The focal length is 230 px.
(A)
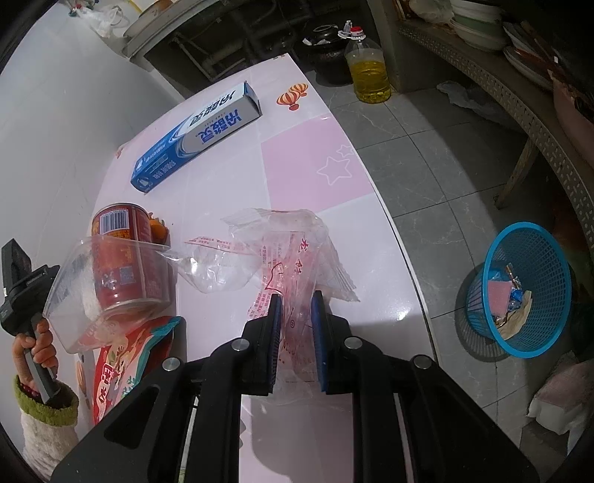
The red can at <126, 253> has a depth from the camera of 140mm.
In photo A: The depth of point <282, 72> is 255mm.
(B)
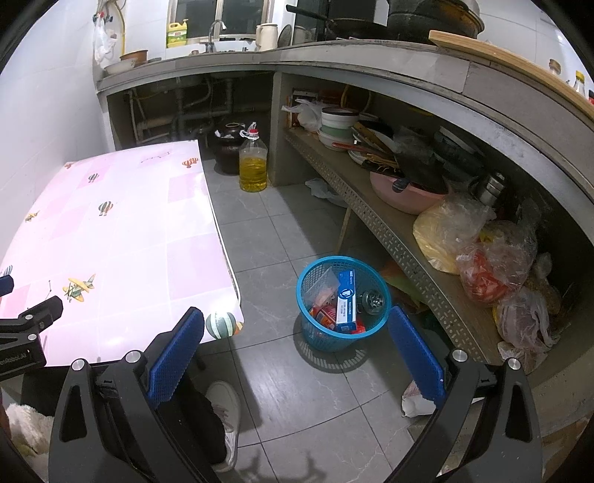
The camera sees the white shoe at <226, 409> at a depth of 452mm.
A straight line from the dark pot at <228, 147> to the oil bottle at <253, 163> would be 221mm long.
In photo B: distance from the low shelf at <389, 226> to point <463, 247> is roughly 195mm
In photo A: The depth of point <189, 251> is 183mm.
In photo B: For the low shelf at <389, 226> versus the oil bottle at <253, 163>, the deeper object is the oil bottle.
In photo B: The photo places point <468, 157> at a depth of 541mm.
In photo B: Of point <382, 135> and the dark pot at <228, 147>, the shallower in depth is point <382, 135>.
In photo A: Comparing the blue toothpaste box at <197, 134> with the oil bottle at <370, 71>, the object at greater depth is the oil bottle.
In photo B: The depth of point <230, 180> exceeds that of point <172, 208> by 992mm.
